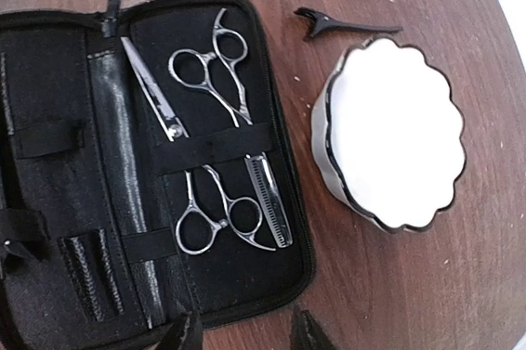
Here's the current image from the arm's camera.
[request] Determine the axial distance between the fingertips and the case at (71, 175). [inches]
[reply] 3.2 in
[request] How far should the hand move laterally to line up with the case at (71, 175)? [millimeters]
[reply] left: 98 mm
